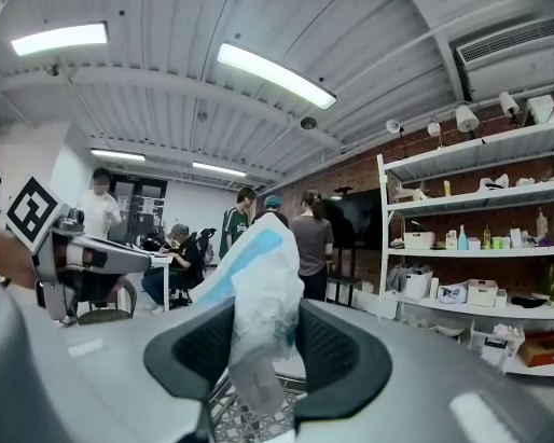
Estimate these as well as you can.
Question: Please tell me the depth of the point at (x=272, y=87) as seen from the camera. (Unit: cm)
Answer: Close to 165.1 cm.

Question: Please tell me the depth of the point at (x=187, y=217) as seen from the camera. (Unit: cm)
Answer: Close to 461.9 cm.

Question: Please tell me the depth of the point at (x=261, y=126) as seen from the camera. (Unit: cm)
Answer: Close to 243.3 cm.

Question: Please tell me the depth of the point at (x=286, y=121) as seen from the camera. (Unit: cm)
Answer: Close to 208.0 cm.

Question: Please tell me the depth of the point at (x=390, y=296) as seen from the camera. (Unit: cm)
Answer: Close to 126.3 cm.

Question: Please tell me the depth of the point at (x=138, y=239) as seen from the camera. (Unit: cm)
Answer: Close to 182.0 cm.

